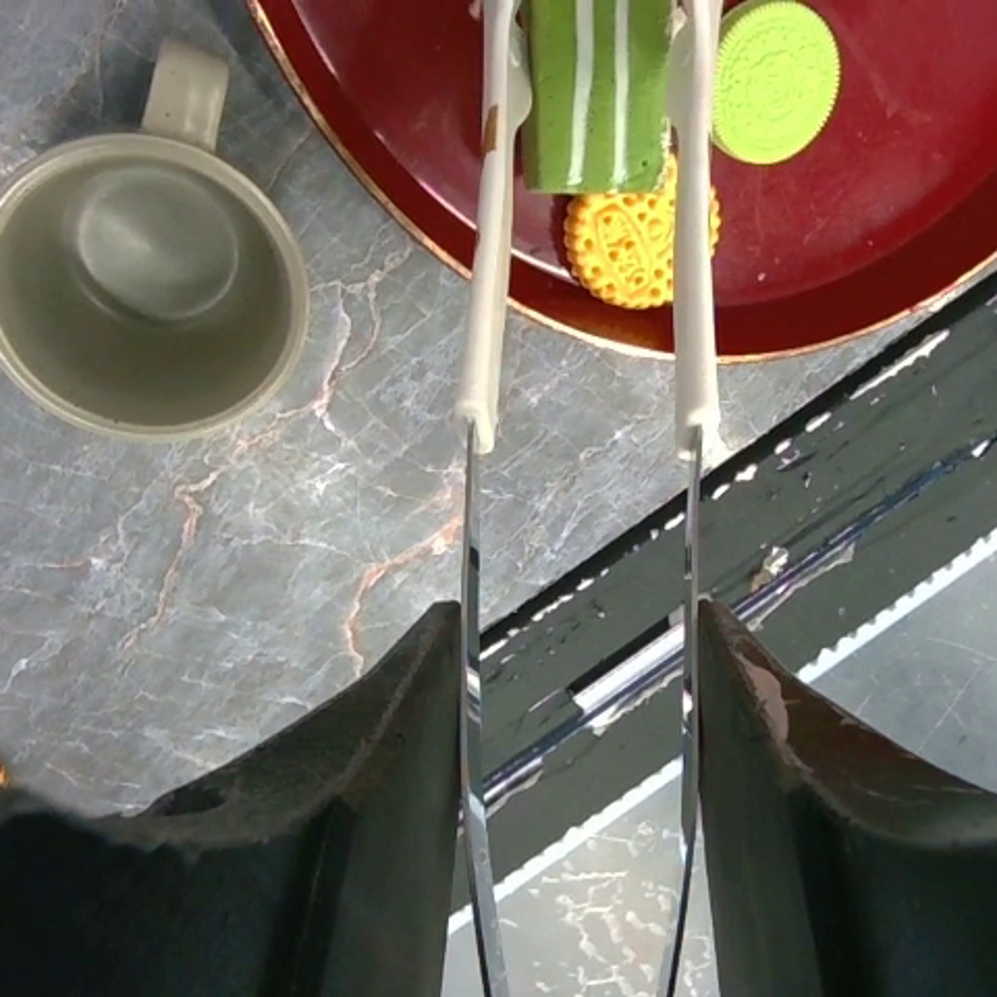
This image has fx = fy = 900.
Measured against the green round at x=775, y=79, the grey mug at x=140, y=281 falls to the left in the image.
In the frame, the green round at x=775, y=79 relative to the orange cookie at x=622, y=231 is on the right.
If the robot picked up the grey mug at x=140, y=281, it would carry it to the green striped cake slice at x=595, y=96 by moving it to the right in the frame.
The vertical direction in the picture that takes the grey mug at x=140, y=281 to the green round at x=775, y=79 is up.
